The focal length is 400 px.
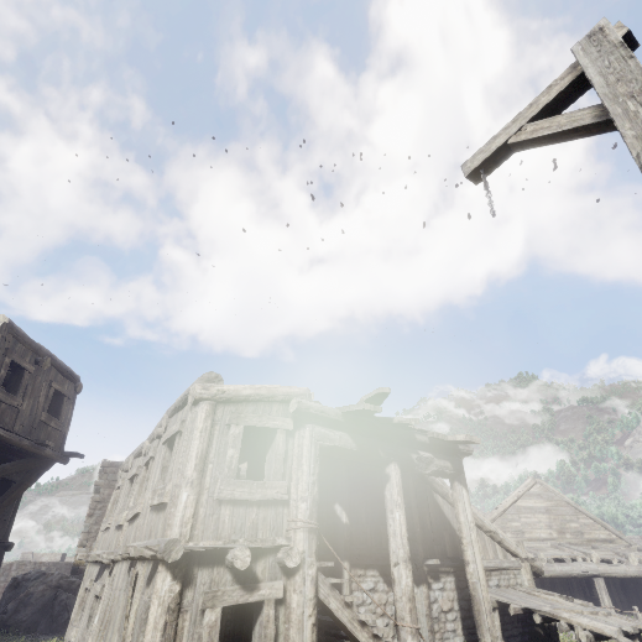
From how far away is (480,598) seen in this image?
26.9 feet

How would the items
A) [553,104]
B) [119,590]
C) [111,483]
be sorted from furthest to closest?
[111,483], [119,590], [553,104]

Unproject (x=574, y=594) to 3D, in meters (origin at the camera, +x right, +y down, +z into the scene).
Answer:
(11.34, 12.28, 16.50)

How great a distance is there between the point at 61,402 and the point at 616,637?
1756cm

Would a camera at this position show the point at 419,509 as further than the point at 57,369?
No

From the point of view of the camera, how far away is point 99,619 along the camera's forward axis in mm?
7814

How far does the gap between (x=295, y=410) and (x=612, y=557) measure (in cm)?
1781

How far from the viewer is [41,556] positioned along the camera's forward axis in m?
73.7

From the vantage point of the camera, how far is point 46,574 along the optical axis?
17760 millimetres

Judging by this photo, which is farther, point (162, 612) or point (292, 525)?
point (292, 525)

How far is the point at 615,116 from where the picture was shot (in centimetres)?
287

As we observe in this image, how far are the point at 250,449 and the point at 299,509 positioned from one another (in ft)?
9.17

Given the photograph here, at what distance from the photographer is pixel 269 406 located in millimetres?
7877

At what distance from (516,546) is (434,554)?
371cm

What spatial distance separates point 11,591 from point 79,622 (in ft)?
32.8

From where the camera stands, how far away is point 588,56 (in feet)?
10.7

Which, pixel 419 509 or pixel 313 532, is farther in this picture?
pixel 419 509

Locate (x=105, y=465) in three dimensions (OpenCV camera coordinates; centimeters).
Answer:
(-1329, 913, 2445)

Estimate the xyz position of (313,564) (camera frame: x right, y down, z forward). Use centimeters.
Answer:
(-12, 426, 660)

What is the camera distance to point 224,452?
7016mm

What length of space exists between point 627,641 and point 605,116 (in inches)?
432

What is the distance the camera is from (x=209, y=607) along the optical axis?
5.64m

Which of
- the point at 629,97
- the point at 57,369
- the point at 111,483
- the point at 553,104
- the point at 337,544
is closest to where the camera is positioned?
the point at 629,97
